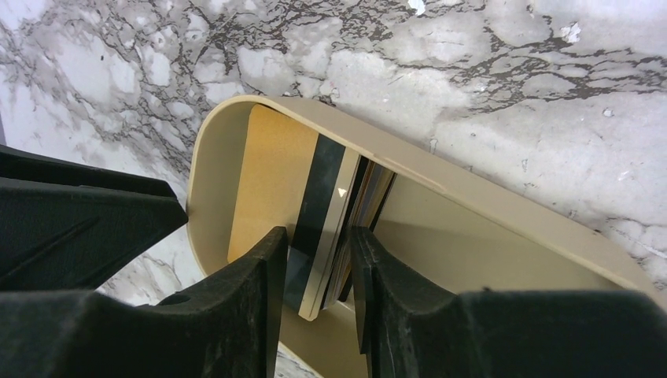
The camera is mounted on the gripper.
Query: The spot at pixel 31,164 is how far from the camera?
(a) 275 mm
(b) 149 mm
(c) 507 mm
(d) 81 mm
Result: b
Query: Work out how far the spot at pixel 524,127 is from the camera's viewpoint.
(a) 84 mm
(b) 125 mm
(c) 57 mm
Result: b
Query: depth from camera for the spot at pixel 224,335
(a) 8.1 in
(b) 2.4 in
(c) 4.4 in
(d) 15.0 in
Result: b
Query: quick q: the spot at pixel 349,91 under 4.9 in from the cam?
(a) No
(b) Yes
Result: a
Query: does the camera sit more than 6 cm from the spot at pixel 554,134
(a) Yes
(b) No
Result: a
